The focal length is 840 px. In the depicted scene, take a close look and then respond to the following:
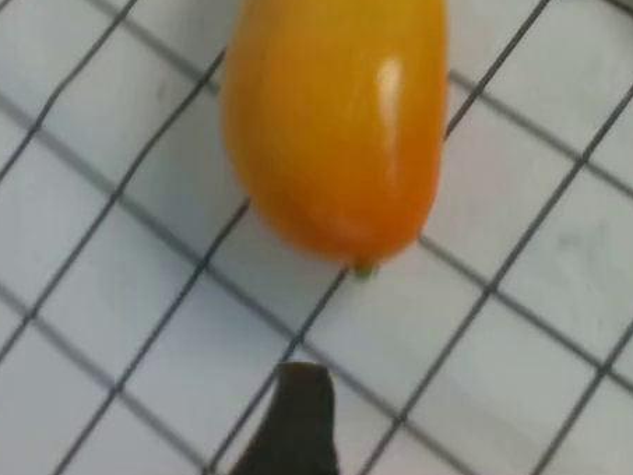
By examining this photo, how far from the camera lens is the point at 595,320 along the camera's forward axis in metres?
0.265

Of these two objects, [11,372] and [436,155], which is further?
[11,372]

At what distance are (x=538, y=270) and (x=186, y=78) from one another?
13.7 cm

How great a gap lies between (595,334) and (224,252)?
12.1 cm

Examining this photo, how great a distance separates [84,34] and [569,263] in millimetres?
189

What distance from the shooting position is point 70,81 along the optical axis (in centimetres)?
30.7

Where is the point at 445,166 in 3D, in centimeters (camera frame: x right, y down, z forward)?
(4.2, -2.3, 28.2)

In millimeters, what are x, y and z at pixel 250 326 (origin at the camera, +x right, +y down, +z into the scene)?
(-22, 30, 279)

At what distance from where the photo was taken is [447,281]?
27.4 centimetres

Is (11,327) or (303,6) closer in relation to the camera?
(303,6)

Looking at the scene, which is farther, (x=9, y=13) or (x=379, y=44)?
(x=9, y=13)

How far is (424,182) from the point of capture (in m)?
0.235

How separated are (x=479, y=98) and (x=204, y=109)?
9.4 cm

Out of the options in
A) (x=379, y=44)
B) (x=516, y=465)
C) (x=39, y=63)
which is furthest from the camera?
(x=39, y=63)

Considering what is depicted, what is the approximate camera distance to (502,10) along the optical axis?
0.291 metres

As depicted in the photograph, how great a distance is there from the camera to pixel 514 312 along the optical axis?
269 millimetres

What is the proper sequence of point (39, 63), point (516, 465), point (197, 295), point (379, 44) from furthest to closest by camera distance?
point (39, 63) → point (197, 295) → point (516, 465) → point (379, 44)

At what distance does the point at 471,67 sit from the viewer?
0.288 metres

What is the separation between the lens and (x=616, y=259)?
0.879 feet

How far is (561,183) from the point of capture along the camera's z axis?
10.84 inches

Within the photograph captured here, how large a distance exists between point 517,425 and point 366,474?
48 millimetres

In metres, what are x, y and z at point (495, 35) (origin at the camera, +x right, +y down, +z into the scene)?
(0.060, -0.068, 0.289)

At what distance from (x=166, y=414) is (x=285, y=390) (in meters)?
0.188
